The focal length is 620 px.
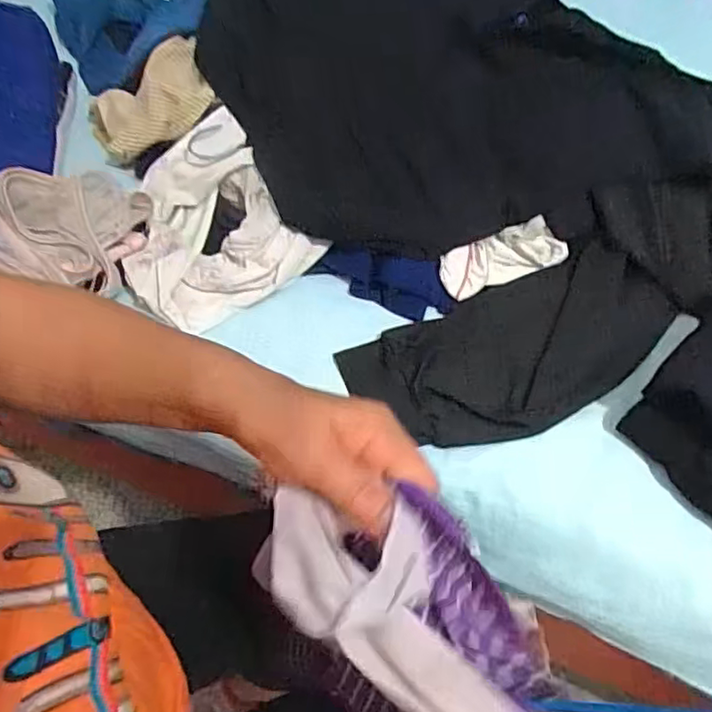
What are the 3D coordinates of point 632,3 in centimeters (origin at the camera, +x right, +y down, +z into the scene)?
(53.9, -68.9, 120.2)

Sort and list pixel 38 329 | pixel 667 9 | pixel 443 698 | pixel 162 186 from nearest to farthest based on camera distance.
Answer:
pixel 443 698, pixel 38 329, pixel 162 186, pixel 667 9

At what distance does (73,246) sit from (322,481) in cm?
44.5

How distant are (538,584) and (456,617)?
0.886ft

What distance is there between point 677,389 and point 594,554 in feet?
0.501

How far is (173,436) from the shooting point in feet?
1.959

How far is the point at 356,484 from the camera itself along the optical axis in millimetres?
290

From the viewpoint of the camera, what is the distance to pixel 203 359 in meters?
0.335

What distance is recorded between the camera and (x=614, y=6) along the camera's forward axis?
3.940 ft

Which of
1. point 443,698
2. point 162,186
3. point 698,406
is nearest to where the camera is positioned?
point 443,698

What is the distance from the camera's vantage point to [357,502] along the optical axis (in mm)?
288

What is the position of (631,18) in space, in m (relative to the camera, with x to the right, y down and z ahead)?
(0.538, -0.660, 1.203)

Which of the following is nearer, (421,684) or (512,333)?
(421,684)

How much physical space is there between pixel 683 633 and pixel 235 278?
0.501m

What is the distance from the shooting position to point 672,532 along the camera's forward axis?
0.513 meters

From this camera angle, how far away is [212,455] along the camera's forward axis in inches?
23.23

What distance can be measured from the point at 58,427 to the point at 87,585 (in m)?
0.340

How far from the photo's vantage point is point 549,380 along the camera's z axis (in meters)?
0.580

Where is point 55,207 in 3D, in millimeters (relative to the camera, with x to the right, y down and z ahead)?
(-300, -148, 614)

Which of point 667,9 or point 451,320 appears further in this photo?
point 667,9

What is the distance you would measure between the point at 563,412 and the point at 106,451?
46.0 cm

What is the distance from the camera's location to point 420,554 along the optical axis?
0.292 metres

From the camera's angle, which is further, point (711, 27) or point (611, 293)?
point (711, 27)
